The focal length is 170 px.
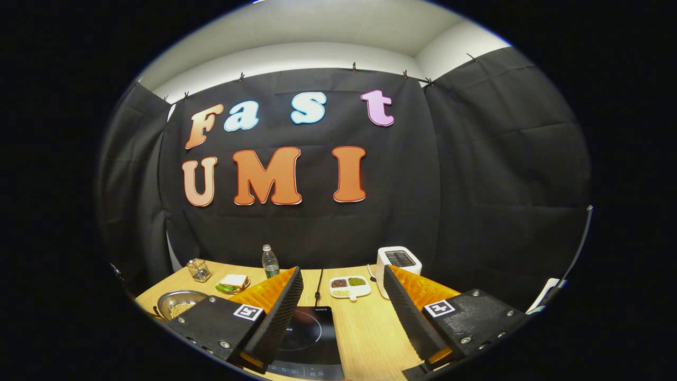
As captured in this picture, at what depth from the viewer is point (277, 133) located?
761 mm

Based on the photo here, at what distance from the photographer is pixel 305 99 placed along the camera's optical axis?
77.3 cm

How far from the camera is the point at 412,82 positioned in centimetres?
86.0

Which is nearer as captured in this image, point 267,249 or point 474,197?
point 267,249

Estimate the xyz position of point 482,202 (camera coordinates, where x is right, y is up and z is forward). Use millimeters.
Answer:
(679, -39, 588)

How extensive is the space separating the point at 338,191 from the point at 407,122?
2.003ft

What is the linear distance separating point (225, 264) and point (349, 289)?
0.71 metres

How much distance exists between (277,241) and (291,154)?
1.598 ft

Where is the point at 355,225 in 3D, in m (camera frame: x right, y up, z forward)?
(0.080, -0.167, 0.819)

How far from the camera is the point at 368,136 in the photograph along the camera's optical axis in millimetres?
817

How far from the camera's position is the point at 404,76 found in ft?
2.79

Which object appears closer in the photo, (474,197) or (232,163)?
(474,197)

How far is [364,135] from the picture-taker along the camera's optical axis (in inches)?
32.08

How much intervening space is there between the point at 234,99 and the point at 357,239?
3.903ft

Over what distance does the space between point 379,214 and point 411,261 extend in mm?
384

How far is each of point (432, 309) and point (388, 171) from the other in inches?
32.40

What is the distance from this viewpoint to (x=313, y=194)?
79.2 centimetres

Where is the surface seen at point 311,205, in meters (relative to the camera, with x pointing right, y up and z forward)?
(-0.132, -0.053, 0.792)

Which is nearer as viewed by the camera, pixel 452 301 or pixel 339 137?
pixel 452 301

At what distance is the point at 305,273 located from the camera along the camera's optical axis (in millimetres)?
710

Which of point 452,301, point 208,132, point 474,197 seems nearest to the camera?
point 452,301

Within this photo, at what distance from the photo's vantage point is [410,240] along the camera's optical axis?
85.5 centimetres

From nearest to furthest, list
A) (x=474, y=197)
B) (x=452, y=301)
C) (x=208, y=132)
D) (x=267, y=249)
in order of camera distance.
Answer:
1. (x=452, y=301)
2. (x=267, y=249)
3. (x=474, y=197)
4. (x=208, y=132)
